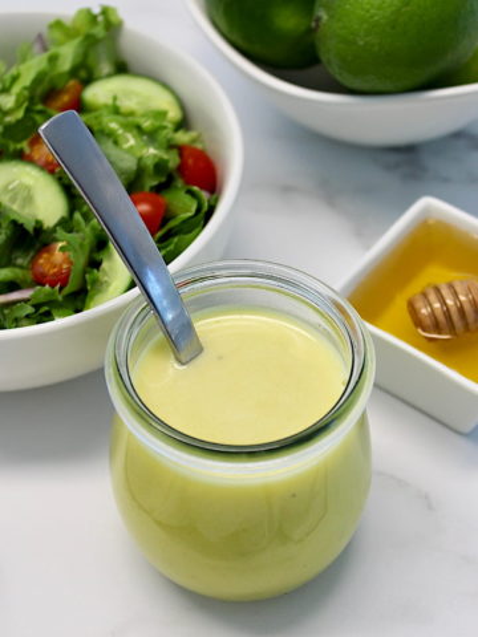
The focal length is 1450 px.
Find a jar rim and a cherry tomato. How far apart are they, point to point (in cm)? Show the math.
Jar rim: at (279, 283), depth ≈ 42.9 cm
Cherry tomato: at (197, 169), depth ≈ 52.0 cm
Difference across the image ≈ 5.1 cm
Depth difference = 52.0 − 42.9 = 9.1 cm
Distance = √(difference across the image² + depth difference²) = √(5.1² + 9.1²) = 10.4 cm
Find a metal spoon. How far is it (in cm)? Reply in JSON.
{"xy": [122, 227], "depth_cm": 40.8}
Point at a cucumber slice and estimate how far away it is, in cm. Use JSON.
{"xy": [133, 96], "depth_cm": 54.2}
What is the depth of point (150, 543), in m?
0.42
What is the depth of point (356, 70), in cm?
50.7
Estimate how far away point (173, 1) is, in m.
0.64
